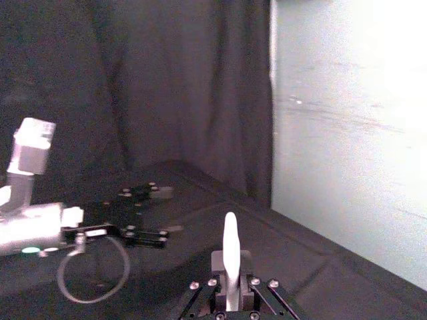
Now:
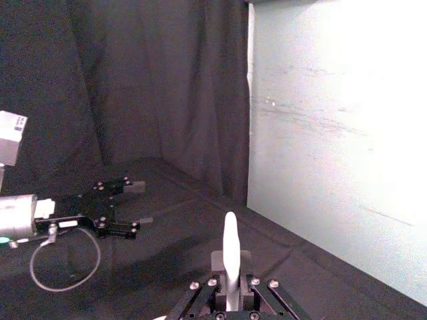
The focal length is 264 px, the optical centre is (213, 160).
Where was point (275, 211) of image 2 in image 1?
[302, 213]
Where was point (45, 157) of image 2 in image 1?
[70, 162]
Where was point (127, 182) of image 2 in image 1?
[154, 188]
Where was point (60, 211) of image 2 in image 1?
[88, 220]
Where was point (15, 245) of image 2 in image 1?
[43, 254]
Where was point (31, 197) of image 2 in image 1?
[59, 205]
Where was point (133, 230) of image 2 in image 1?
[162, 239]
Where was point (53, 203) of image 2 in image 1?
[81, 211]
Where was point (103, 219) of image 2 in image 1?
[130, 227]
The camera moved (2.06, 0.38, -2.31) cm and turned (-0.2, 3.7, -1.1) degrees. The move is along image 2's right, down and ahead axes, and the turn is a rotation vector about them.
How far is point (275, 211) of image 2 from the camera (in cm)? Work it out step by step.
Same point in image 1: (302, 213)
Lens distortion: small
Without the rotation = (302, 213) rotated by (0.2, -3.7, 1.1) degrees = (282, 213)
Shift in x = 282 - 275 = 7 px, too small to triangulate
Depth by eye: about 91.7 cm
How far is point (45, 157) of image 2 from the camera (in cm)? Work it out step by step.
Same point in image 1: (70, 162)
Lens distortion: small
Without the rotation = (70, 162) rotated by (0.2, -3.7, 1.1) degrees = (47, 158)
Shift in x = 47 - 45 = 2 px, too small to triangulate
Depth by eye: about 69.2 cm
